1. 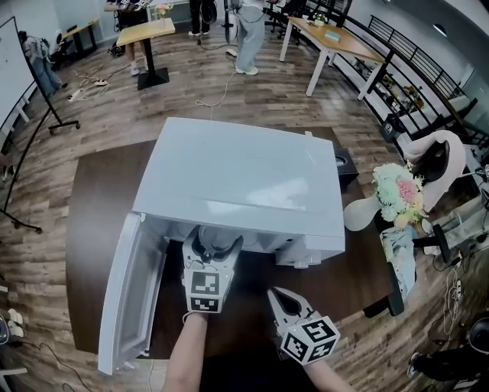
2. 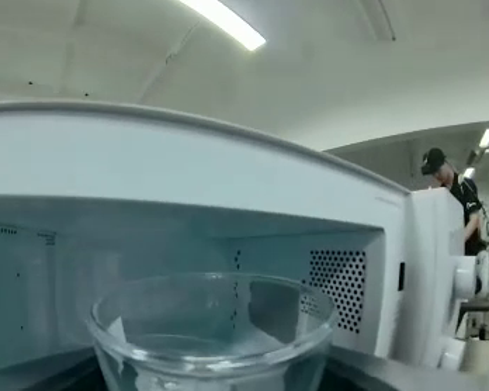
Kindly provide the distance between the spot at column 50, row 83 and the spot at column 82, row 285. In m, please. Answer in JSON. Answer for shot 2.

{"value_m": 4.787}

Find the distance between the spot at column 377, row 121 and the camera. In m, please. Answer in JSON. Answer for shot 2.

{"value_m": 2.409}

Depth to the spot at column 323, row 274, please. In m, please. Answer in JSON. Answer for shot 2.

{"value_m": 0.181}

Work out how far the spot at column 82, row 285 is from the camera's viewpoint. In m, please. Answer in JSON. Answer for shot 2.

{"value_m": 0.232}

